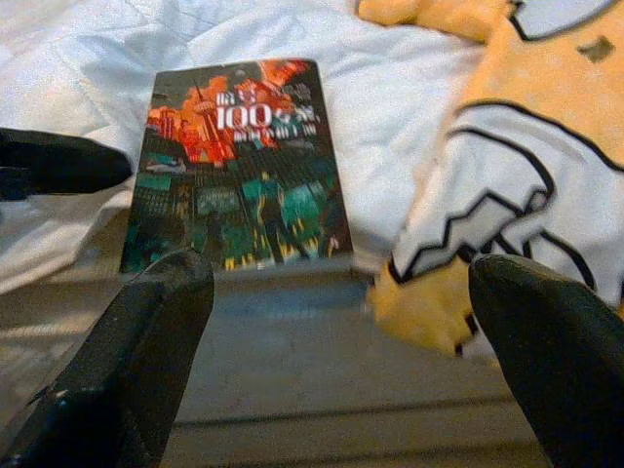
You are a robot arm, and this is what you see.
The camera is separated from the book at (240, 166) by 284 mm.
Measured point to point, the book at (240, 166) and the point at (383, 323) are 150 mm apart.
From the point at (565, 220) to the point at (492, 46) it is 147 mm.
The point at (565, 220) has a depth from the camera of 263 mm.
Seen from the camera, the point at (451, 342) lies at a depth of 285 mm.
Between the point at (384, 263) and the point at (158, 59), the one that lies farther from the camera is the point at (158, 59).
